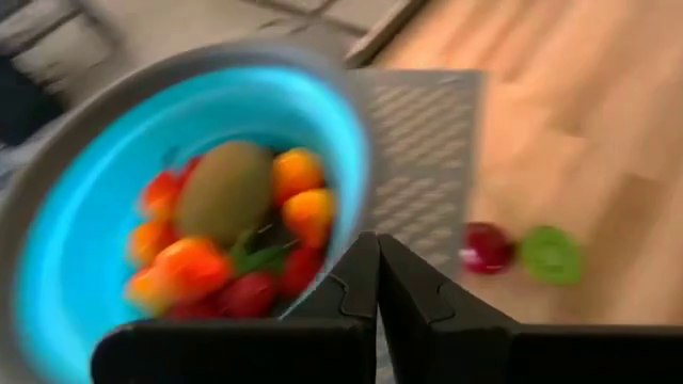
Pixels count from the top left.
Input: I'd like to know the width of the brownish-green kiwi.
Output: Roughly 2.0 inches
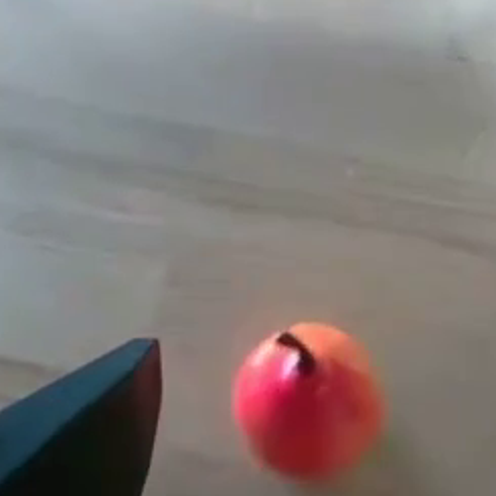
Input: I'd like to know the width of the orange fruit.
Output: Roughly 1.2 inches
